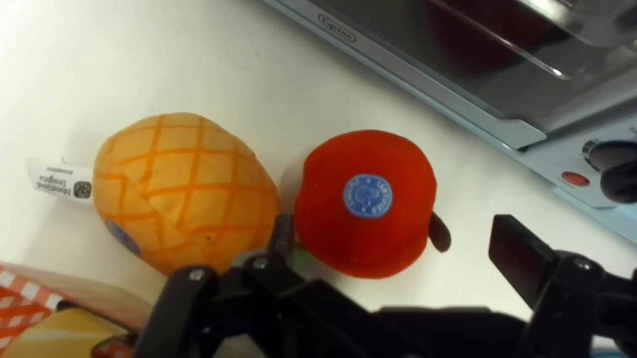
(1) To grasp the round red plush at pixel column 368, row 246, what opening width is needed, in cm?
Solution: 6.5
(2) Depth to the round red plush at pixel column 368, row 246, please. Give it in cm.
Solution: 17.3
(3) Kindly provide the distance between the round red plush at pixel column 368, row 246 and the orange pineapple plush at pixel column 186, row 197. Give it in cm.
Solution: 8.7
(4) distance camera the orange pineapple plush at pixel column 186, row 197
Give it in cm.
Solution: 16.5
